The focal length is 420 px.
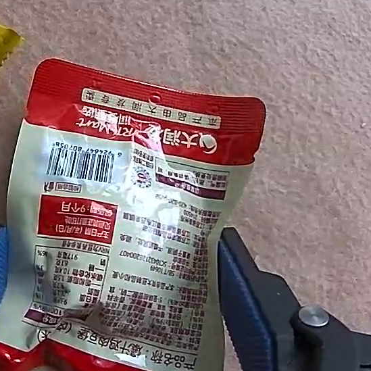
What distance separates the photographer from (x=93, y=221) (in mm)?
110

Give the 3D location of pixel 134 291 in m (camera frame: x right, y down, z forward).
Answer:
(-0.013, 0.029, 0.109)

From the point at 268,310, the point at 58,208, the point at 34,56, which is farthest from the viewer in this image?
the point at 34,56

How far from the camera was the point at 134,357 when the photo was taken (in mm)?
105

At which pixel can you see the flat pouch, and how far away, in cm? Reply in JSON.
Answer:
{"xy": [130, 228], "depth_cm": 11.2}

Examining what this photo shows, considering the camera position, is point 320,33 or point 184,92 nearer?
point 184,92

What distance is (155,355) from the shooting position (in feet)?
0.35

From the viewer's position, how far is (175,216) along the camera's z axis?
117mm

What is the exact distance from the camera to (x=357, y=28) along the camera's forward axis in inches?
6.37

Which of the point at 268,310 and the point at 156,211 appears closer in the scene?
the point at 268,310

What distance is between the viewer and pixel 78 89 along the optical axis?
0.397ft

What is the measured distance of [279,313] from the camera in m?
0.09

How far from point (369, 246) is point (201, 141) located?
0.235 feet

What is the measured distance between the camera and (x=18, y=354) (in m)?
0.10

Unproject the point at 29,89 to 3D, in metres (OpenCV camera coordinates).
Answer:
(-0.047, -0.029, 0.117)

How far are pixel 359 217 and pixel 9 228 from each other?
11.4 centimetres

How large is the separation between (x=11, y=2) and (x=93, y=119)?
0.06 m
